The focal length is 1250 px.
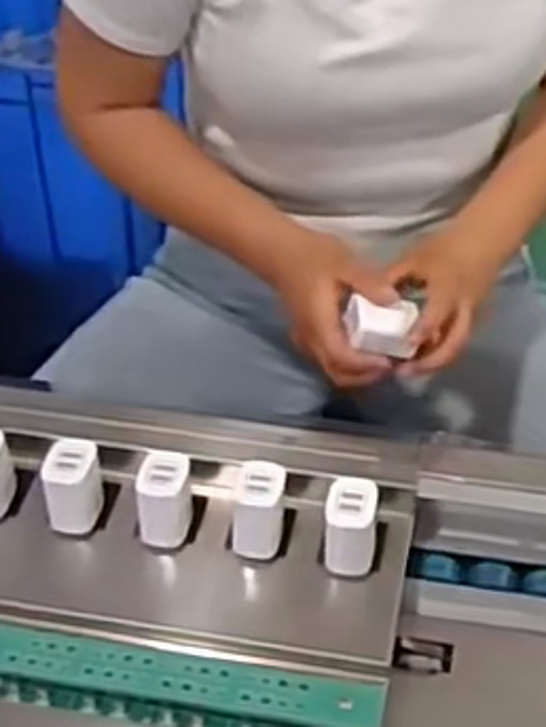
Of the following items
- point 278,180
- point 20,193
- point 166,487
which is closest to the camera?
point 166,487

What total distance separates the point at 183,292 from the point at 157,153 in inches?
7.53

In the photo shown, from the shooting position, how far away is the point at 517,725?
2.545ft

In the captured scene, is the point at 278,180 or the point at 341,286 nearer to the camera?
the point at 341,286

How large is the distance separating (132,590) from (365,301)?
0.257 m

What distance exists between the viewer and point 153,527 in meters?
0.770

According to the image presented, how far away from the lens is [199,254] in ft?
3.674

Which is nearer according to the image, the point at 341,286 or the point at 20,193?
the point at 341,286

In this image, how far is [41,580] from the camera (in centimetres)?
81.7

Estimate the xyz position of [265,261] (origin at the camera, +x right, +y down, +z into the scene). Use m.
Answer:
(-0.005, -0.074, 0.930)

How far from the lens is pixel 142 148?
0.943m

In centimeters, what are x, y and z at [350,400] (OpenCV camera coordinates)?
(7.1, 3.5, 114.9)

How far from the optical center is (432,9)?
35.56 inches

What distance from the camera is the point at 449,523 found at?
86.6 centimetres

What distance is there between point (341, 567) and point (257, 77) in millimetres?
365

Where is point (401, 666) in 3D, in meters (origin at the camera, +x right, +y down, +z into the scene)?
(0.080, 0.190, 0.766)

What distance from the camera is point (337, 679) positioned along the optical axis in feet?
2.352

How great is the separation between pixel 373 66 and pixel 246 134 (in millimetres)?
119

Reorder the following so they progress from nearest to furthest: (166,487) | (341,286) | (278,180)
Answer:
1. (166,487)
2. (341,286)
3. (278,180)

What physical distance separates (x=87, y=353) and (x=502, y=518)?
438mm

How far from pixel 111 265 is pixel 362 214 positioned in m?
0.454

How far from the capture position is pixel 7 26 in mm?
1760
